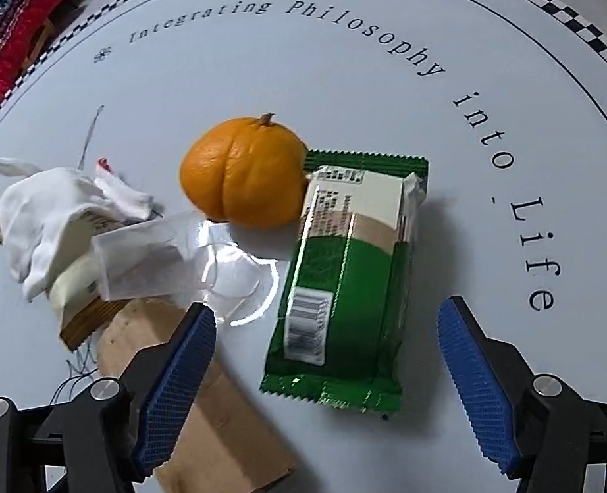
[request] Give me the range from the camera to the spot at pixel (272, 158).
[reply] 18.3 centimetres
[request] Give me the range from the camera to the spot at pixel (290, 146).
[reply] 18.8 centimetres
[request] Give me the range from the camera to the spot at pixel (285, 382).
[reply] 15.5 centimetres
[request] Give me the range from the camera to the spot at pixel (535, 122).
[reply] 19.4 centimetres
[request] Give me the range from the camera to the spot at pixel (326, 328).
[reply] 14.4 centimetres
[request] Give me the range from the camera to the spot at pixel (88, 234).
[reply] 19.5 centimetres
